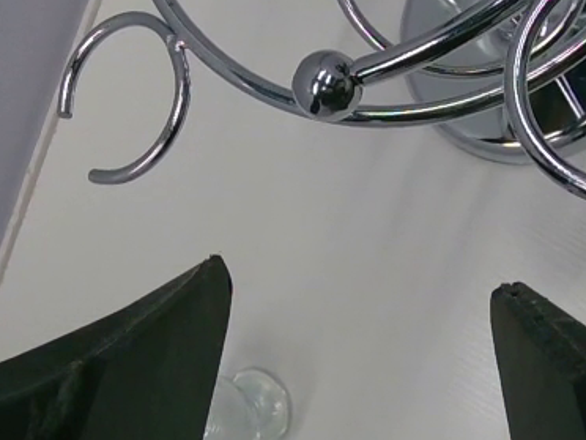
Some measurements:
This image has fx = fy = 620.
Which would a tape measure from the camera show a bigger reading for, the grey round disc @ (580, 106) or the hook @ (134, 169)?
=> the grey round disc
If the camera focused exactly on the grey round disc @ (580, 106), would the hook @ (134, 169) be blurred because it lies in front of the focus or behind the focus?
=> in front of the focus
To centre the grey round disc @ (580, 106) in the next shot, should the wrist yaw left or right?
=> right
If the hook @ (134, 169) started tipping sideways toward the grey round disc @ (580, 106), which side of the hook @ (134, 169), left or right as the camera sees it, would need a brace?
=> right
